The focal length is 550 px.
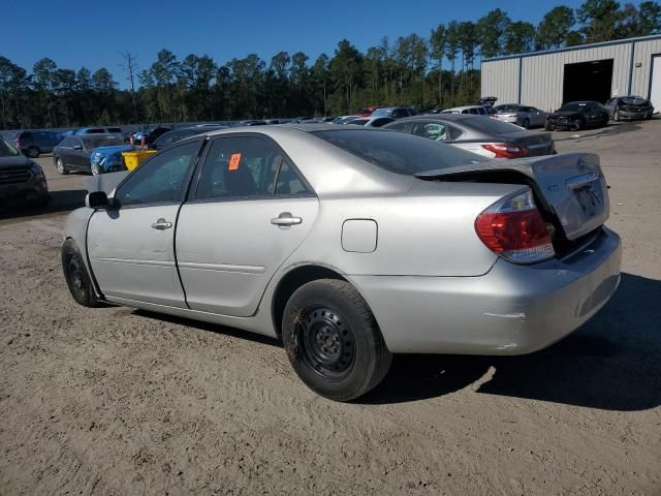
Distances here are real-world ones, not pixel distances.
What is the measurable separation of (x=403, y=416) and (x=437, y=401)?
0.27 meters

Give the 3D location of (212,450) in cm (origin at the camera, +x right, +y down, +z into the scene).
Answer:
(-60, 103, 280)

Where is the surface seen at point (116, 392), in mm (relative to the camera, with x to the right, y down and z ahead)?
(-1352, 909, 3473)

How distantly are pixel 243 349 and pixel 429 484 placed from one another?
1.94m

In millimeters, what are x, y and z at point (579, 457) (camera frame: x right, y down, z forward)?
(1168, 980, 2578)

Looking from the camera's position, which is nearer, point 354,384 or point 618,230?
point 354,384

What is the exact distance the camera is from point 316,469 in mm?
2598

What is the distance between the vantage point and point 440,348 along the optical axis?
2.78 meters

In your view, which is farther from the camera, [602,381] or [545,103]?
[545,103]

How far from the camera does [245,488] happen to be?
8.18 ft

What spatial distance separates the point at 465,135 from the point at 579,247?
655 centimetres

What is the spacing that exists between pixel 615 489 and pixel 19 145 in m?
41.4

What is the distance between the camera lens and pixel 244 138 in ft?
12.2

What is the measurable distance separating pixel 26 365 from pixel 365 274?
272cm

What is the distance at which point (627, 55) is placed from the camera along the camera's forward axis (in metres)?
39.1

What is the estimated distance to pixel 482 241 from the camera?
2.57 meters

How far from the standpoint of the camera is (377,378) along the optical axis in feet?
9.80

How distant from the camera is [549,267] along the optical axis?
104 inches

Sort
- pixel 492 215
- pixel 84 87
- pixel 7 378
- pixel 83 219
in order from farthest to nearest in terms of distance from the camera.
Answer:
pixel 84 87, pixel 83 219, pixel 7 378, pixel 492 215

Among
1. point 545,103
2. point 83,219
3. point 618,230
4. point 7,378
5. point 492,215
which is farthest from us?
point 545,103

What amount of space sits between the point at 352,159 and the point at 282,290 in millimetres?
898

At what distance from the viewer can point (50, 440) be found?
2.97 meters

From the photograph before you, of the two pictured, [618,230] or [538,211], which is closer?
[538,211]
